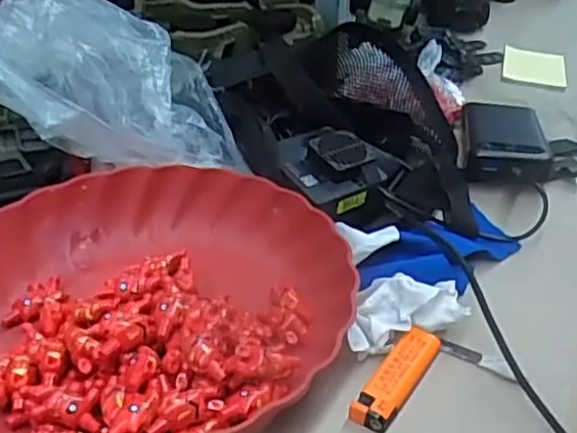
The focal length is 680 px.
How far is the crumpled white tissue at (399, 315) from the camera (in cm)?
43.6
